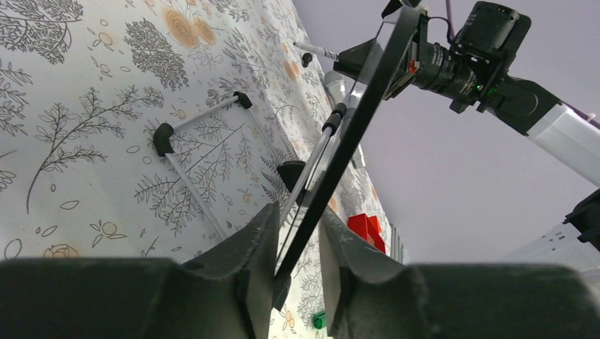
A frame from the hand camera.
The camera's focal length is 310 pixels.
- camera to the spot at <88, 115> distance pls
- Roughly 18.1 centimeters.
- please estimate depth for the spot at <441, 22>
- Roughly 68.9 centimeters.
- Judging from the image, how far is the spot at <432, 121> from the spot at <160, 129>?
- Roughly 69.2 centimeters.
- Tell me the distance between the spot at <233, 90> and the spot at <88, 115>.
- Roughly 17.9 centimeters.
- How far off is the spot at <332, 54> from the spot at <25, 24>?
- Roughly 30.5 centimeters.
